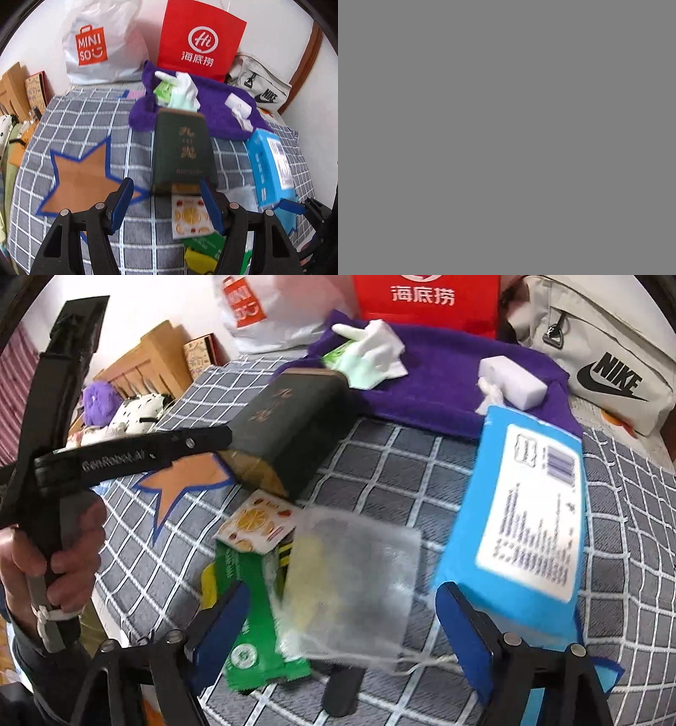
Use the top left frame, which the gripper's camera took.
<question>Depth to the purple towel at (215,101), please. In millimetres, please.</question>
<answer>339</answer>
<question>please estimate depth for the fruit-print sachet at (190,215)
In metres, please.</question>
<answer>0.158</answer>
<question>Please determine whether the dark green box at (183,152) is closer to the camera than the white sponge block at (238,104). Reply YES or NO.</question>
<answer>YES.</answer>
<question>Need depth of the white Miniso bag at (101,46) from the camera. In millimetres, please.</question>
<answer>191</answer>
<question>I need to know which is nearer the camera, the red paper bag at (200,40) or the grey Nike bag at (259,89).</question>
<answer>red paper bag</answer>
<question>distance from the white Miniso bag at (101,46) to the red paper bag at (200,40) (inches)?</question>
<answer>9.9</answer>
